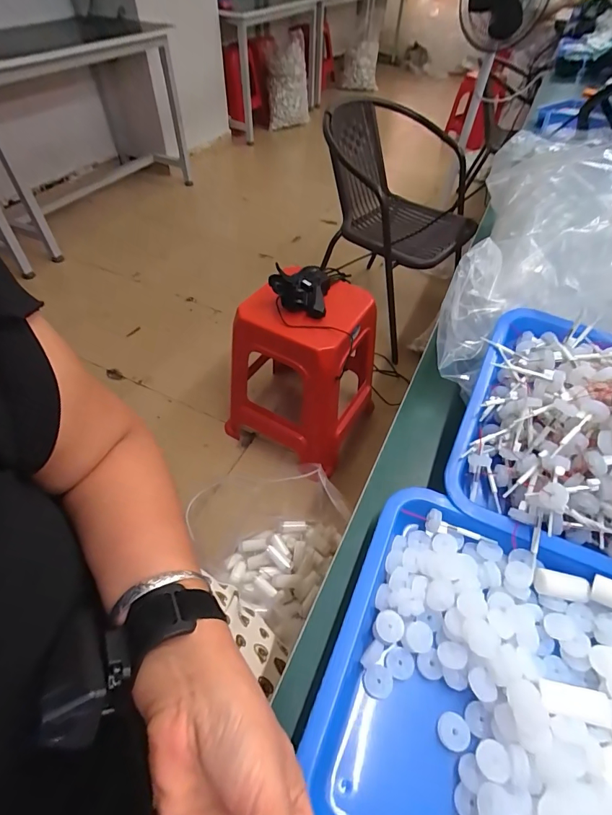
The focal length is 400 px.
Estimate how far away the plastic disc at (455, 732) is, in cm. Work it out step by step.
Opposite edges: (453, 712), (454, 752)
Real size ≈ 2.8 cm
Apparent size = √((454 - 453)² + (752 - 712)²) = 40 px
Distance = focal length × real size / apparent size = 400 × 2.8 / 40 = 28.0 cm
